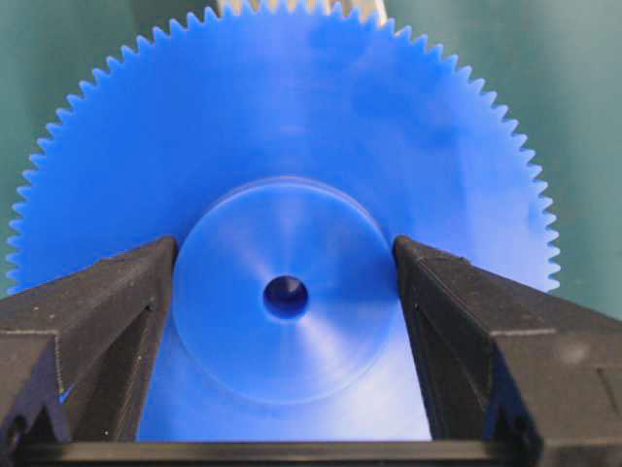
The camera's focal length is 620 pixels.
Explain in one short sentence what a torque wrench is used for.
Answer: A torque wrench tightens a fastener to a specific torque.
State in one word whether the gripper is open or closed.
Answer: Open
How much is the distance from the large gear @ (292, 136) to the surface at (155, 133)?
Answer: Roughly 3.5 cm in a straight line.
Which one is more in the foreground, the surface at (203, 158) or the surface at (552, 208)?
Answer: Pretty sure it's the surface at (203, 158).
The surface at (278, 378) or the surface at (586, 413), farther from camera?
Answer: The surface at (278, 378) is farther.
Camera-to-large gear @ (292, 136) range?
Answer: The depth is 16.1 cm.
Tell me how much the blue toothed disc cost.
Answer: Can't tell from the photo
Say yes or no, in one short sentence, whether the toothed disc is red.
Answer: No, the toothed disc is blue.
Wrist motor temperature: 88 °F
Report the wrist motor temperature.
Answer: 88 °F
